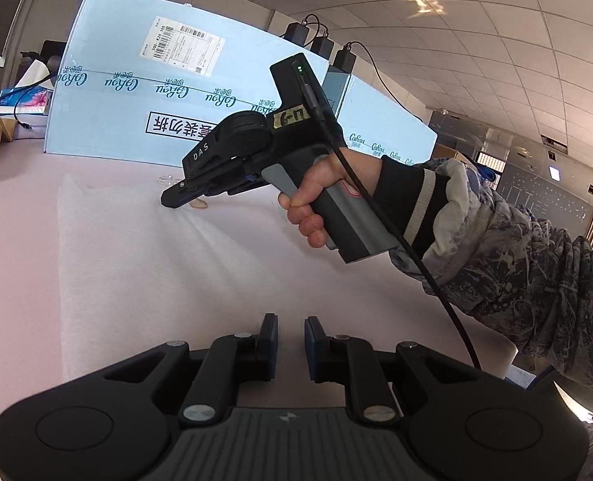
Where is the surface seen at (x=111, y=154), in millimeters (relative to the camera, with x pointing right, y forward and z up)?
(-298, 419, 143)

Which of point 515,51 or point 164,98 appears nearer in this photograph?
point 164,98

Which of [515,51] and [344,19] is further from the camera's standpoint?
[344,19]

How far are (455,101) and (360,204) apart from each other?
19.824ft

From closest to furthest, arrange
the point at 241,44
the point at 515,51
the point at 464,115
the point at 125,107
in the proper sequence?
the point at 125,107, the point at 241,44, the point at 515,51, the point at 464,115

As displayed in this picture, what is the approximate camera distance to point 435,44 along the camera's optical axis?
119.92 inches

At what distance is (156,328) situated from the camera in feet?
0.443

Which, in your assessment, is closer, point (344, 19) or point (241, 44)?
point (241, 44)

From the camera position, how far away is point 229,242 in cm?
26.7

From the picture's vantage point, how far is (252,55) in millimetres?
468

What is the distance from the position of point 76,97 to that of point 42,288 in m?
0.386

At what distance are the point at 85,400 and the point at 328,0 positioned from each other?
417.3 cm

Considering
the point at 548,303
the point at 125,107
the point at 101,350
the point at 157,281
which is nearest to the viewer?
the point at 101,350

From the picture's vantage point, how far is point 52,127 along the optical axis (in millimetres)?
341

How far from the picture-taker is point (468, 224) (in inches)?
8.59

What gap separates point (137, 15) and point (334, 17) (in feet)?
13.703

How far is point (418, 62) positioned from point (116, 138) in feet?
15.928

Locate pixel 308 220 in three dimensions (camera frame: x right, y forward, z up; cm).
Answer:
(1.0, 24.6, 1.6)

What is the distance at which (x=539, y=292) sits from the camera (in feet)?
0.668

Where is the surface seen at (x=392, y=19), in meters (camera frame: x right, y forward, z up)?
(1.168, 2.861, 2.681)

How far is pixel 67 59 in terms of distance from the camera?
1.000 ft

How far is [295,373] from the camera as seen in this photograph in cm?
13.9

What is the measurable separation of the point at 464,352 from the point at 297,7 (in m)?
4.616
